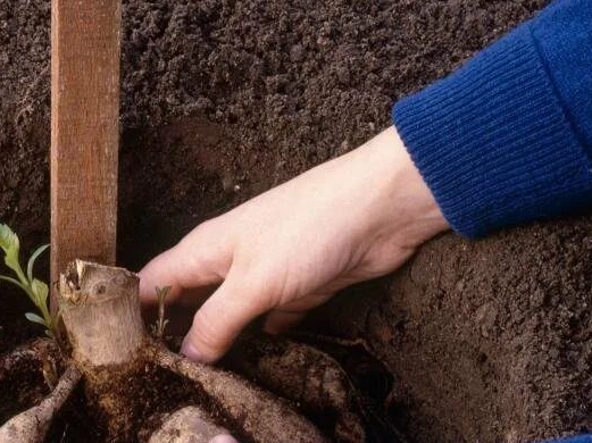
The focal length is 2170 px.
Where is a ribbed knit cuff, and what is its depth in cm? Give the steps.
Pixel: (498, 141)
Edge pixels: (448, 76), (553, 214)
Apparent size = sqrt((553 - 448)^2 + (214 - 76)^2) = 173 px
True size: about 7.4 cm
Distance from the camera = focal length * true size / apparent size = 2170 * 7.4 / 173 = 92.8 cm
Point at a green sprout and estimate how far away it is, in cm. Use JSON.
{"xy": [23, 275], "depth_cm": 98.7}
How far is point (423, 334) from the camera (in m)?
1.006
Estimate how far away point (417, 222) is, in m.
0.973
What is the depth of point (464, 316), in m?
0.972
